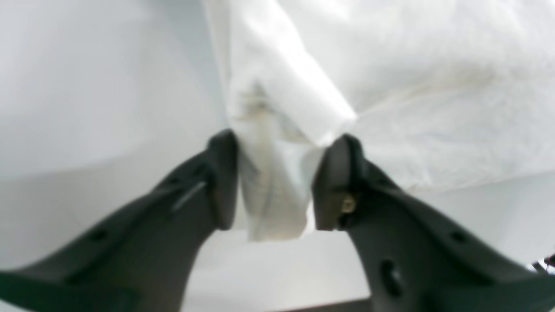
Is point (x=90, y=110) or point (x=275, y=253) the nearer one? Reply in plain English. Of point (x=275, y=253) and point (x=90, y=110), the one nearer the lens is point (x=90, y=110).
Between point (x=90, y=110) and point (x=57, y=67), what's the distance, in meters? No need to be exact. Reply in plain English. In the real scene, point (x=90, y=110) and point (x=57, y=67) are separated by 0.02 m, point to point.
Let me know the depth of point (x=121, y=177). (in meters) No need to be exact. Reply in plain English. The camera is separated from point (x=121, y=177) by 0.12 m.
Depth of point (x=13, y=118) from the viewer, in meters? No need to be exact. Reply in plain English. The z-distance from the camera to point (x=13, y=118) is 0.11 m.
Please report the distance between the lens and point (x=57, y=67). (in meters) No need to be exact. Reply in plain English. The distance between the camera and point (x=57, y=67) comes out to 0.10 m.
